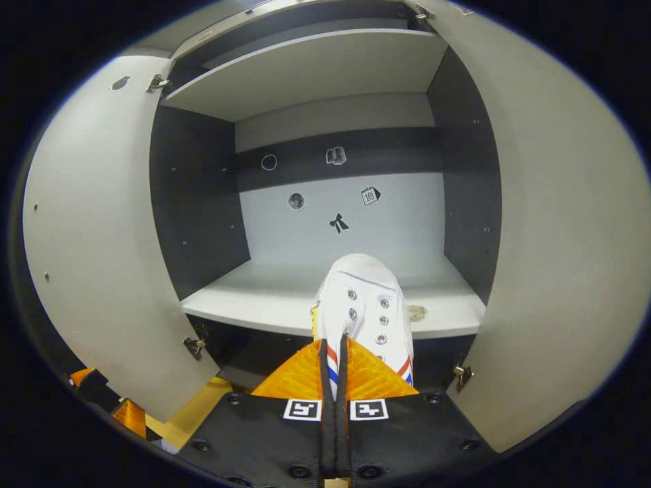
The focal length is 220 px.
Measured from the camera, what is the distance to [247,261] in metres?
0.545

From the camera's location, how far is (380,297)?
0.534 ft

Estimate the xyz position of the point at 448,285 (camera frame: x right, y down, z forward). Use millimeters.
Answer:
(198, 74, 303)

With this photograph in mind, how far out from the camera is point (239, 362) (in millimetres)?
382

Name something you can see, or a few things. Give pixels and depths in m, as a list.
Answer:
- shoe cabinet [332, 203]: 0.465 m
- white shoe [363, 308]: 0.154 m

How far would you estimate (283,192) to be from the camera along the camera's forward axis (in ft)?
1.581

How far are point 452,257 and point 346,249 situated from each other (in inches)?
9.26

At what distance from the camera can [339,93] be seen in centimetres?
36.7

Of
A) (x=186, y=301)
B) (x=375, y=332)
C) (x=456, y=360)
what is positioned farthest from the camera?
(x=186, y=301)

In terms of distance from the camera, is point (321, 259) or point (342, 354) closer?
point (342, 354)

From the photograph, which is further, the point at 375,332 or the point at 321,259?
the point at 321,259

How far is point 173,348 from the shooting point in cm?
26.7

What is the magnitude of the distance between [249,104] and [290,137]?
14.2 centimetres

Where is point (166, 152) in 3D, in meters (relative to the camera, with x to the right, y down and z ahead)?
(-0.288, -0.188, 0.277)

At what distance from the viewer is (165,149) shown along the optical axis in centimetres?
27.2

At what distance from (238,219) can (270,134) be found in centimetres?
24.9

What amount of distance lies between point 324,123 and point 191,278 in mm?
456

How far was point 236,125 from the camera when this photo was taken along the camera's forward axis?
1.483 feet
